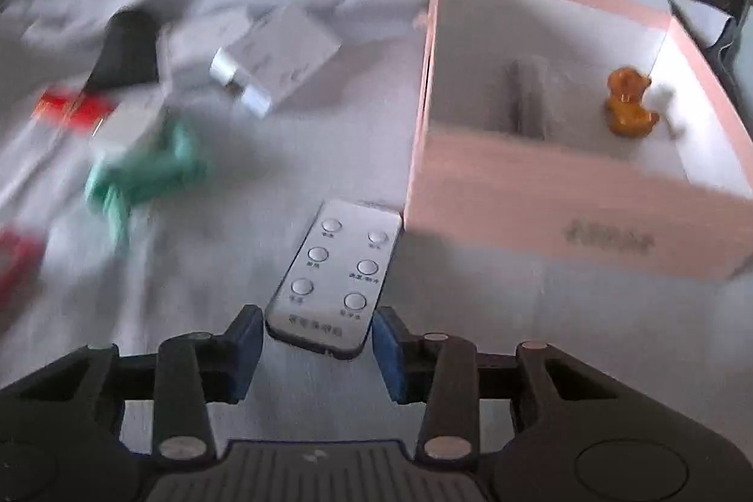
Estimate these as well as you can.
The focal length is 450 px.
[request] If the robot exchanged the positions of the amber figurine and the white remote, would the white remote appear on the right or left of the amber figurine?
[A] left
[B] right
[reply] B
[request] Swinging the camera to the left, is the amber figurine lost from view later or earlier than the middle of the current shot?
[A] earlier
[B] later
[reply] A
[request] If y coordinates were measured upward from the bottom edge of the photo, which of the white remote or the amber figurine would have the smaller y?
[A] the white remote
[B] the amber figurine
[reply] A
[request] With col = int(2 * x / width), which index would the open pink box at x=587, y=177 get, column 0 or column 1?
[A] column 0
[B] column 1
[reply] B
